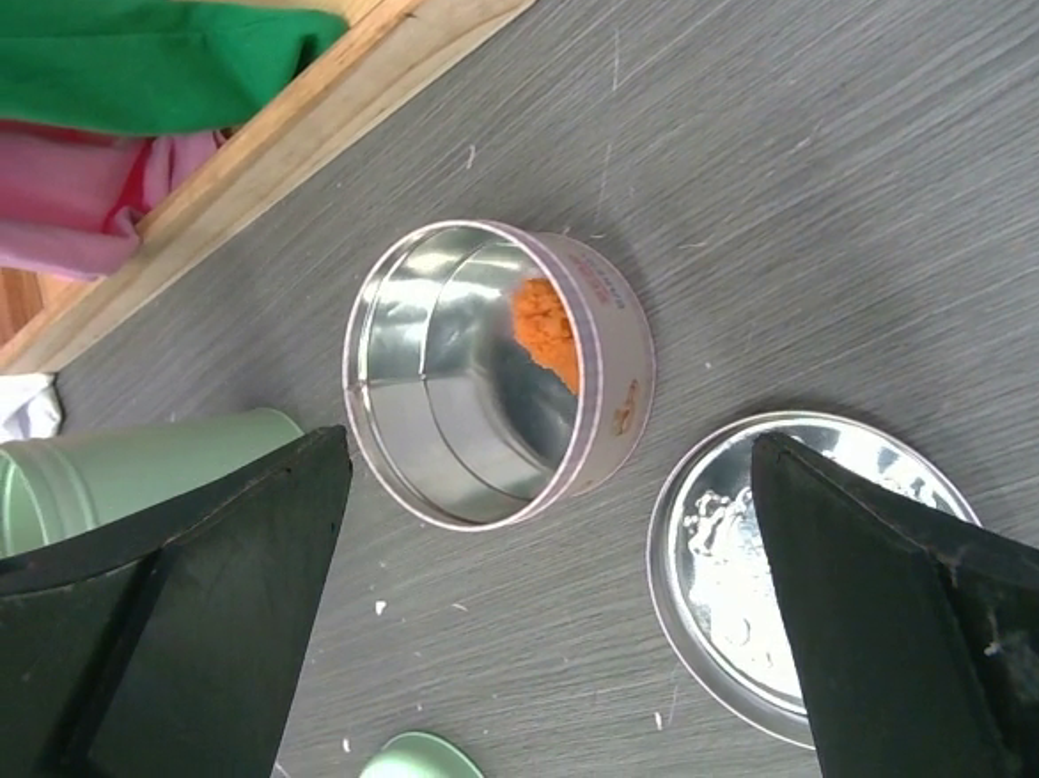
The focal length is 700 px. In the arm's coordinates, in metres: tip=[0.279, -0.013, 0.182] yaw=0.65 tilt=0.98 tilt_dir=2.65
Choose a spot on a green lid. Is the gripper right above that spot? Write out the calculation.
Green lid: pixel (438, 752)
Where the gripper would land: (765, 396)
Gap right in the image ≈ -0.184 m
Gap up in the image ≈ -0.211 m
Image right, in the arm's axes = (cos(yaw), sin(yaw)) = (cos(0.65), sin(0.65)) = (0.796, 0.605)
Image up, in the arm's axes = (-sin(yaw), cos(yaw)) = (-0.605, 0.796)
Move = gap right * image right + gap up * image up = -0.184 * (0.796, 0.605) + (-0.211) * (-0.605, 0.796) = (-0.019, -0.279) m
Goal = tip + move = (0.279, -0.013) + (-0.019, -0.279) = (0.260, -0.292) m
Distance to move = sqrt((-0.019)^2 + (-0.279)^2) = 0.280 m
Lined up (within 0.02 m)? 0.280 >= 0.02, so no
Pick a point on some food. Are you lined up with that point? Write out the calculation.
Food: pixel (541, 325)
Where the gripper would land: (765, 396)
Gap right in the image ≈ -0.083 m
Gap up in the image ≈ 0.031 m
Image right, in the arm's axes = (cos(yaw), sin(yaw)) = (cos(0.65), sin(0.65)) = (0.796, 0.605)
Image up, in the arm's axes = (-sin(yaw), cos(yaw)) = (-0.605, 0.796)
Move = gap right * image right + gap up * image up = -0.083 * (0.796, 0.605) + 0.031 * (-0.605, 0.796) = (-0.085, -0.026) m
Goal = tip + move = (0.279, -0.013) + (-0.085, -0.026) = (0.194, -0.039) m
Distance to move = sqrt((-0.085)^2 + (-0.026)^2) = 0.089 m
Lined up (within 0.02 m)? 0.089 >= 0.02, so no
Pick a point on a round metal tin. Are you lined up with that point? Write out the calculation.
Round metal tin: pixel (706, 564)
Where the gripper would land: (765, 396)
Gap right in the image ≈ -0.025 m
Gap up in the image ≈ -0.076 m
Image right, in the arm's axes = (cos(yaw), sin(yaw)) = (cos(0.65), sin(0.65)) = (0.796, 0.605)
Image up, in the arm's axes = (-sin(yaw), cos(yaw)) = (-0.605, 0.796)
Move = gap right * image right + gap up * image up = -0.025 * (0.796, 0.605) + (-0.076) * (-0.605, 0.796) = (0.026, -0.076) m
Goal = tip + move = (0.279, -0.013) + (0.026, -0.076) = (0.305, -0.089) m
Distance to move = sqrt(0.026^2 + (-0.076)^2) = 0.080 m
Lined up (within 0.02 m)? 0.080 >= 0.02, so no
